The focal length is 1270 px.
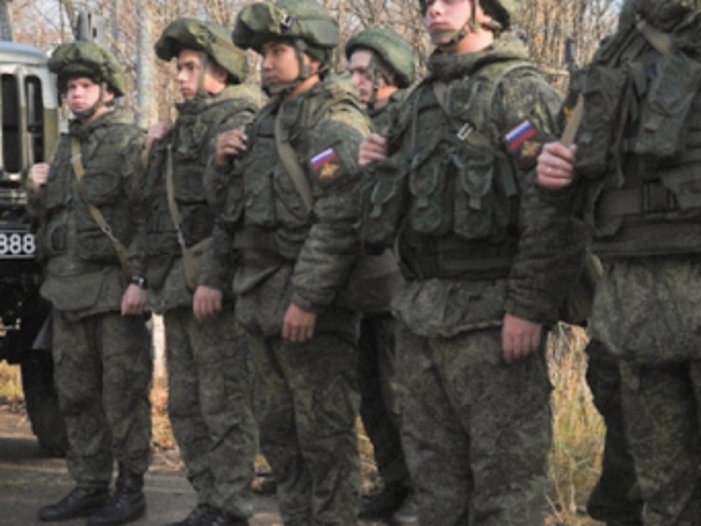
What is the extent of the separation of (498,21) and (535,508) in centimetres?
144

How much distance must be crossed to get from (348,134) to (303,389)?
2.83 ft

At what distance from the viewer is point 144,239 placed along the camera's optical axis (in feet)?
16.6

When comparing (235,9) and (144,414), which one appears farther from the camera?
(235,9)

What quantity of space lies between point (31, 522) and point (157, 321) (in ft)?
11.6

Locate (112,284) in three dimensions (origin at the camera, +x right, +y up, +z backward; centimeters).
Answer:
(-95, -8, -512)

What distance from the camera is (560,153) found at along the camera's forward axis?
10.5 ft

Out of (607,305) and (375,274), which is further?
(375,274)

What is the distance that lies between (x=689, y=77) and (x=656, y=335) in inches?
24.0

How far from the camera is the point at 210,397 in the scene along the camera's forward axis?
4791mm

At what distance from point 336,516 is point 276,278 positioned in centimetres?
82

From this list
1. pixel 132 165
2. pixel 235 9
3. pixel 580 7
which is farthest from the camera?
pixel 235 9

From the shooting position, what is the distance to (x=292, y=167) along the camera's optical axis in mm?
4337

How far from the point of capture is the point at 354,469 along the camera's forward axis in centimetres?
427

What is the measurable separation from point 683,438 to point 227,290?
2008mm

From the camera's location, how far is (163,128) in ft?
16.8

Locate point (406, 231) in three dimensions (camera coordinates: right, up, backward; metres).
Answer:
(0.16, 0.10, -3.76)

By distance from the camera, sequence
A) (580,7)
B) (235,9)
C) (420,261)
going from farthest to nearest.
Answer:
(235,9), (580,7), (420,261)

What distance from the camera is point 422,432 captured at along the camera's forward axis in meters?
3.74

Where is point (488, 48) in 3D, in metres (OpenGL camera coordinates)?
(0.40, 0.62, -3.66)

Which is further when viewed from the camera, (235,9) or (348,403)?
(235,9)

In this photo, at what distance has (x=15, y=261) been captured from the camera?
5.37 meters

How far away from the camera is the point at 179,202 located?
16.2ft
